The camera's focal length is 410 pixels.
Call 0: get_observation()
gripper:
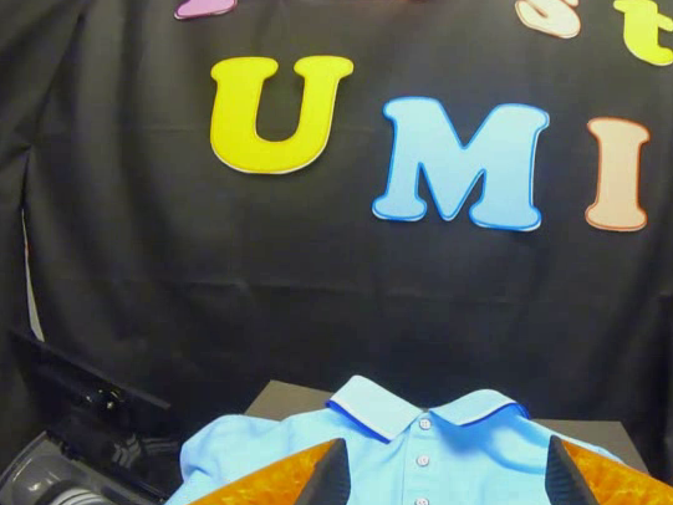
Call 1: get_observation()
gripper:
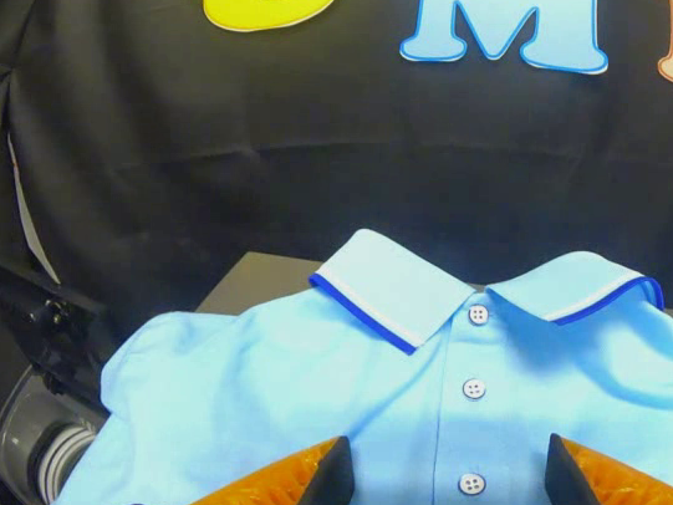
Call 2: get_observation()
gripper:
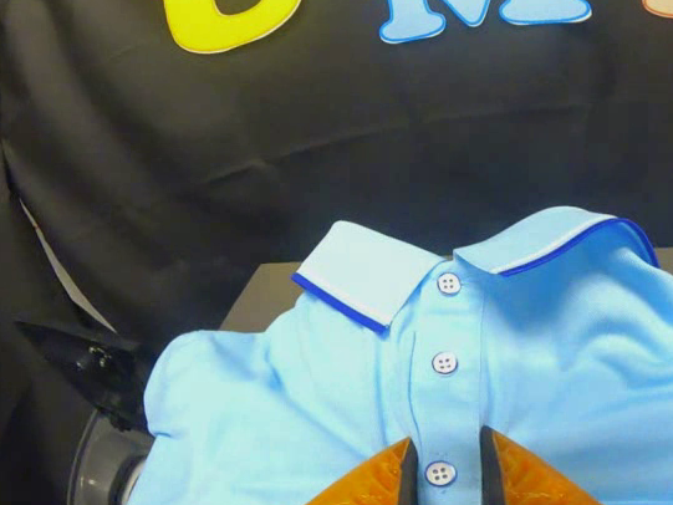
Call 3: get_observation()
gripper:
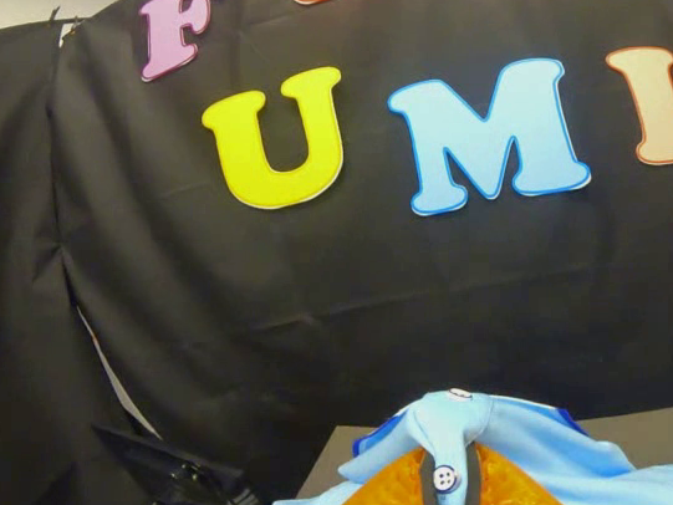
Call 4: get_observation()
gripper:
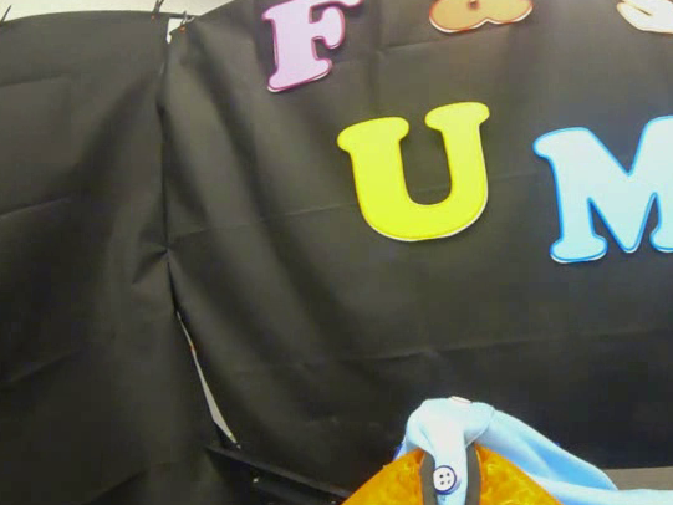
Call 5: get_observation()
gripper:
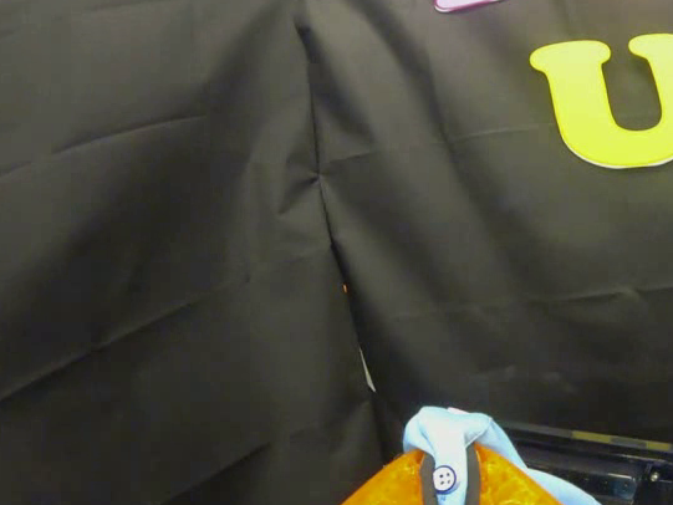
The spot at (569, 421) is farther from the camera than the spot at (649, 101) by 17.4 cm.
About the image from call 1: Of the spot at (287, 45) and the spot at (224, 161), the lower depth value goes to the spot at (287, 45).
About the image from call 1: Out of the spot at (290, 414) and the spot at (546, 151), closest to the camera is the spot at (290, 414).
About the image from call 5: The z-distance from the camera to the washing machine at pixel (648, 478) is 21.4 cm.
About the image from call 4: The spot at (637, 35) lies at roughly 56.4 cm from the camera.
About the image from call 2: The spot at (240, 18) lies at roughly 62.1 cm from the camera.
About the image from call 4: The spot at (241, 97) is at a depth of 93.0 cm.
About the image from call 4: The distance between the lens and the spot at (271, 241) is 92.2 cm.
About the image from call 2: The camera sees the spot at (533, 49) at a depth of 52.8 cm.
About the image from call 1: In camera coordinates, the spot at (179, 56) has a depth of 66.4 cm.
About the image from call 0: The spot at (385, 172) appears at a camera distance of 82.7 cm.
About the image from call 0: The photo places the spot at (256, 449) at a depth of 28.5 cm.
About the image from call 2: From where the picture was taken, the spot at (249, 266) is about 87.7 cm away.
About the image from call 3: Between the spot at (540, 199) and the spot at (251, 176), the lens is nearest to the spot at (540, 199).
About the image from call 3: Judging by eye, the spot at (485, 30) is 65.8 cm from the camera.
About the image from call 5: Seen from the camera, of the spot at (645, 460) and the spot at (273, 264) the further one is the spot at (273, 264).
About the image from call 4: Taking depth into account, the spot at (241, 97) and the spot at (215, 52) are 22.4 cm apart.
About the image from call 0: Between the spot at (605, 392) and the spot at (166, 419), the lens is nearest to the spot at (605, 392).
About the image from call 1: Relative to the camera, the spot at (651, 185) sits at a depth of 57.3 cm.
